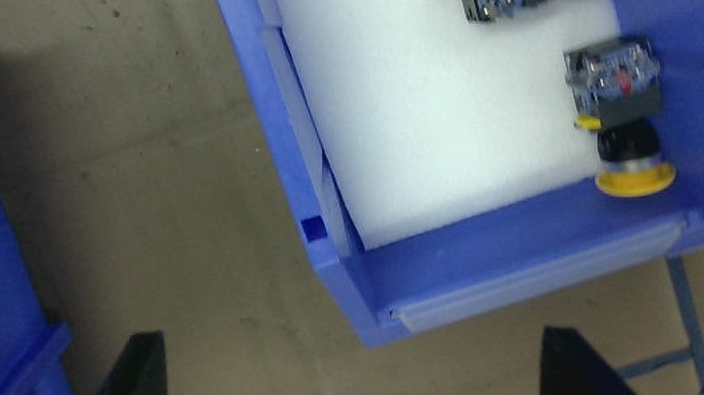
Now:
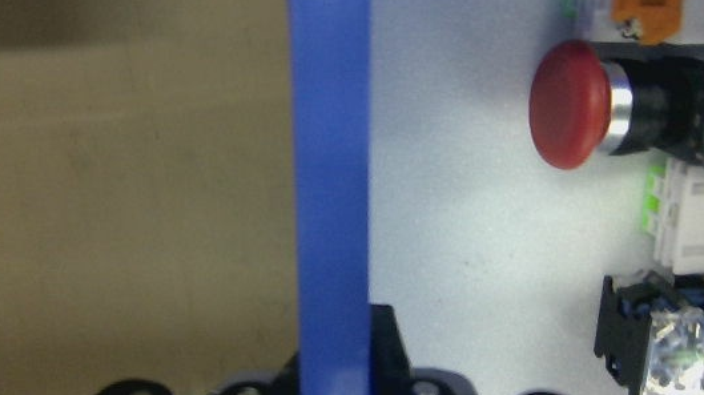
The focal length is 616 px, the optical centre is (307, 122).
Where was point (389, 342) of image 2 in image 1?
on the gripper
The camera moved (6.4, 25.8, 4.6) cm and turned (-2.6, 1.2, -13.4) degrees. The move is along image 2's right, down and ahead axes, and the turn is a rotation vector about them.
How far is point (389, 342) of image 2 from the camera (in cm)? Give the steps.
In image 1: it moves with the camera, so can't triangulate
Estimated depth ≈ 13.6 cm
